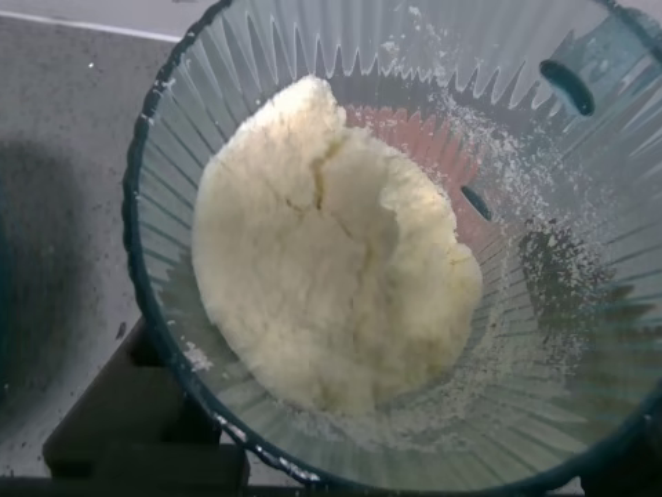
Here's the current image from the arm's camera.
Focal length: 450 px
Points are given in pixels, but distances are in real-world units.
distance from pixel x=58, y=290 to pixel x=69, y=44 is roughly 8.6 inches
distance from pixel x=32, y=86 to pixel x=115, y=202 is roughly 5.0 inches
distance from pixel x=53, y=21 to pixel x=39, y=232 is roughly 7.8 inches
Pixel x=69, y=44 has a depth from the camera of 14.9 inches.
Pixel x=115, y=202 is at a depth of 12.7 inches.
